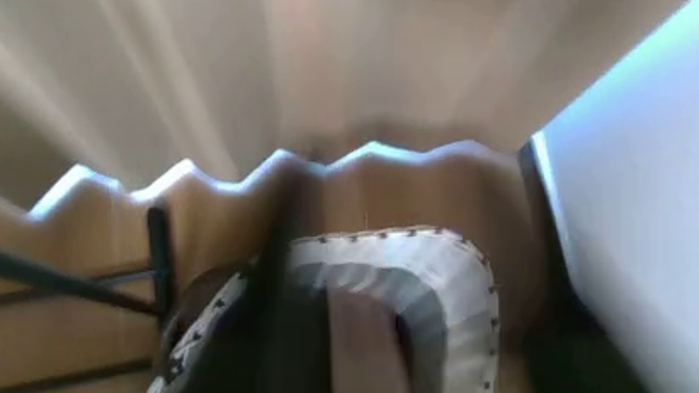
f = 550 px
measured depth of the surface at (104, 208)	39.1in
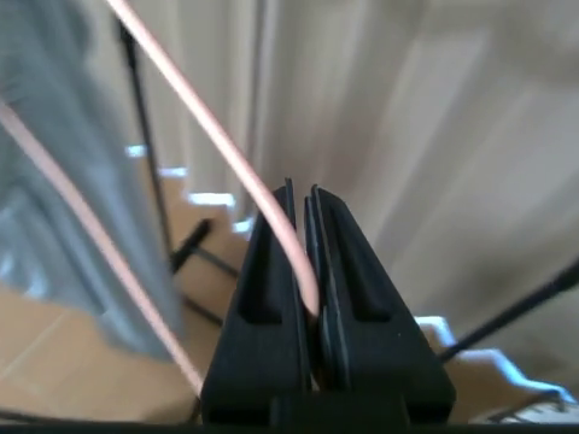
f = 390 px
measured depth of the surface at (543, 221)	30.6in
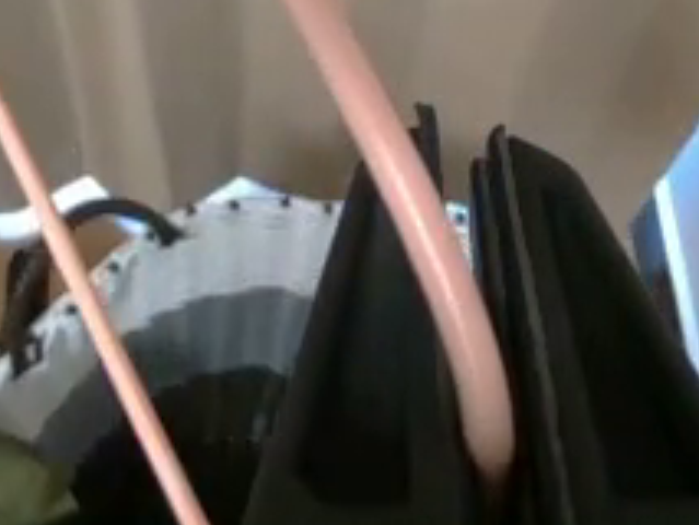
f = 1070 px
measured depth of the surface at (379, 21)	40.1in
